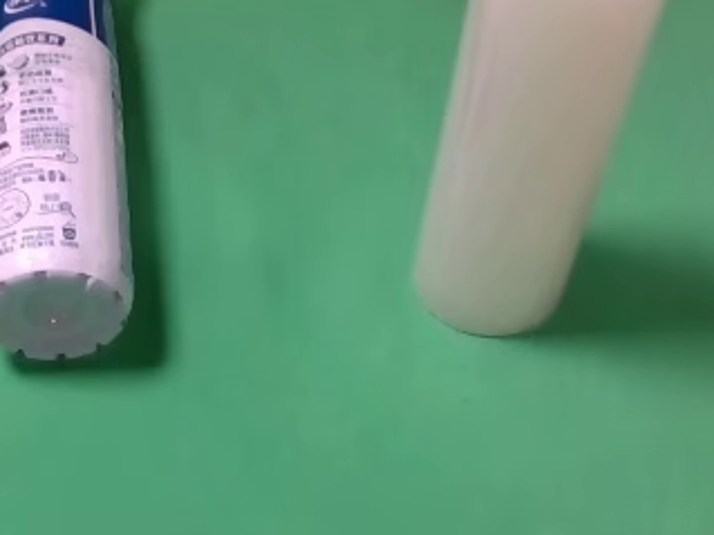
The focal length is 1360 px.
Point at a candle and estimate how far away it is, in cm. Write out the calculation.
Pixel: (542, 115)
Edge pixels: (452, 77), (617, 128)
Span in the image = sqrt((617 - 452)^2 + (128 - 77)^2) = 173 px
True span: about 4.5 cm
Distance = focal length * true span / span in the image = 1360 * 4.5 / 173 = 35.4 cm
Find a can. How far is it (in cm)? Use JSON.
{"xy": [50, 151], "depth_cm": 40.4}
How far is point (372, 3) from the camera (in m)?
0.529
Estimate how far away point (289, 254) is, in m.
0.442
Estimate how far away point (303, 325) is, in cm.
42.1
